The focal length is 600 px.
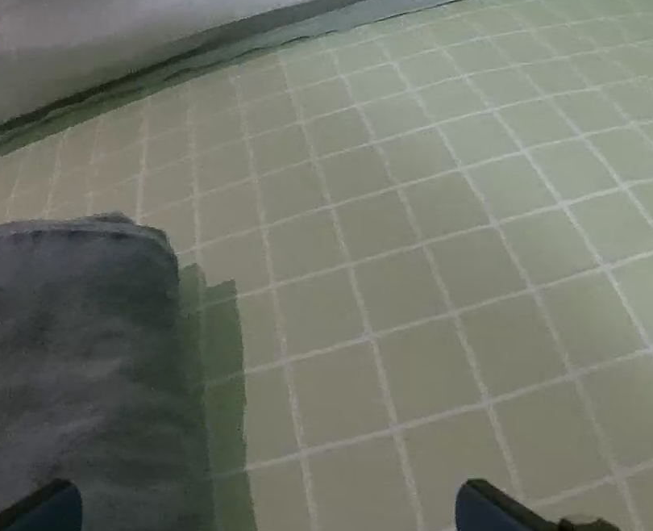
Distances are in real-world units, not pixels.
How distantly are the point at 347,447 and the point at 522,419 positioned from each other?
6.7 centimetres

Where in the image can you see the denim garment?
(20, 391)

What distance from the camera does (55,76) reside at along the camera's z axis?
0.445 m

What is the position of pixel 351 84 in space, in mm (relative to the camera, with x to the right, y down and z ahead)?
(18, -126, 405)

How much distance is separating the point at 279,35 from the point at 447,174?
0.232 metres

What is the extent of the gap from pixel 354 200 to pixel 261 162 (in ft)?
0.251

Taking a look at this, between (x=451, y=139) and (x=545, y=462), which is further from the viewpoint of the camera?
(x=451, y=139)

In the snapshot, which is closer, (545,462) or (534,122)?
(545,462)

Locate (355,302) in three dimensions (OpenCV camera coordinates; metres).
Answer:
(0.013, 0.016, 0.268)

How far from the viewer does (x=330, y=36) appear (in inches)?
18.57

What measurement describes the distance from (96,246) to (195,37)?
29.4cm

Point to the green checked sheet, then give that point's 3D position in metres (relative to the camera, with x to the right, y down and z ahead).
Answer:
[544, 278], at (0.096, 0.004, 0.254)

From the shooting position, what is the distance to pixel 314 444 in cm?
22.3

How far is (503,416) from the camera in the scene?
0.213 m

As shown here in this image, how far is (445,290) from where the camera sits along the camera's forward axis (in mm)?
262

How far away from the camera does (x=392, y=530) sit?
192 millimetres

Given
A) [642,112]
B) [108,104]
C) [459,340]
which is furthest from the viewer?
[108,104]

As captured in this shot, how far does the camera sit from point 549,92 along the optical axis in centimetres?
35.2

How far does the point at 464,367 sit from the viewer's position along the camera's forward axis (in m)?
0.232
